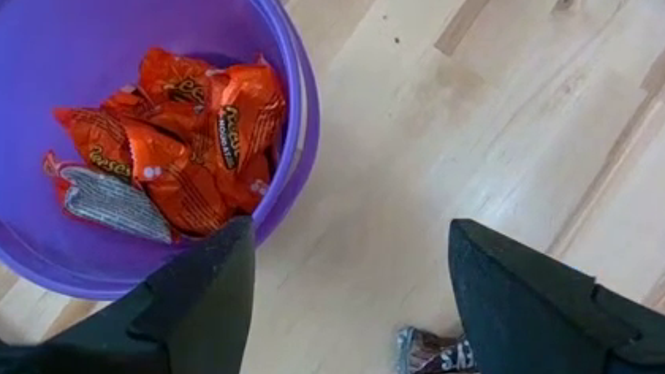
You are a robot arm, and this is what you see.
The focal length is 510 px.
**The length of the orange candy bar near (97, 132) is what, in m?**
roughly 0.044 m

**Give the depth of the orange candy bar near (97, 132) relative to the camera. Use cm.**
roughly 26.2 cm

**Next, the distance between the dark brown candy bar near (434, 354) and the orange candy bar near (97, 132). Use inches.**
roughly 8.3 in

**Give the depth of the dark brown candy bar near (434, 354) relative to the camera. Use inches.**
roughly 10.7 in

